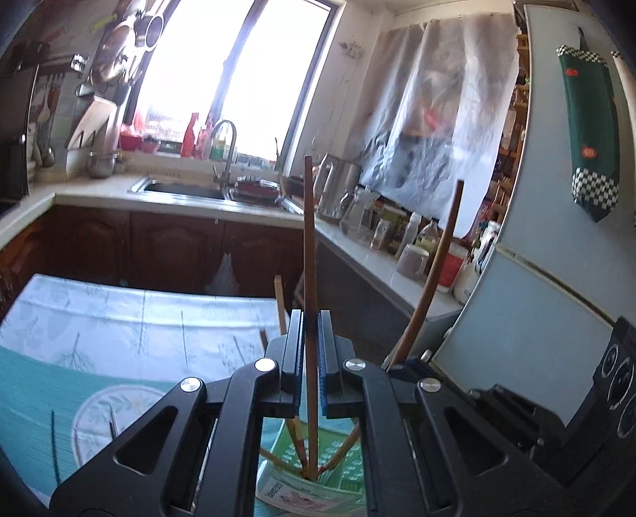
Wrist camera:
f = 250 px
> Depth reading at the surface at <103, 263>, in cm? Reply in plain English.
It's about 88.3 centimeters away.
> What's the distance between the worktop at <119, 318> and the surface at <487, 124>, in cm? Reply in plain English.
Close to 159.4 centimeters.
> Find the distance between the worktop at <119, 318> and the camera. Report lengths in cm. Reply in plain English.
45.8 centimeters or so.
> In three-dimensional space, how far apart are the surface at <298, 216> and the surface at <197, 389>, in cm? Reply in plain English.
I get 127.7 centimeters.
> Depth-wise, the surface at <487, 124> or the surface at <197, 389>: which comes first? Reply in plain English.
It looks like the surface at <197, 389> is nearer.
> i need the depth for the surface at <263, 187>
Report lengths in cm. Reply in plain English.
Estimated at 139.9 centimeters.
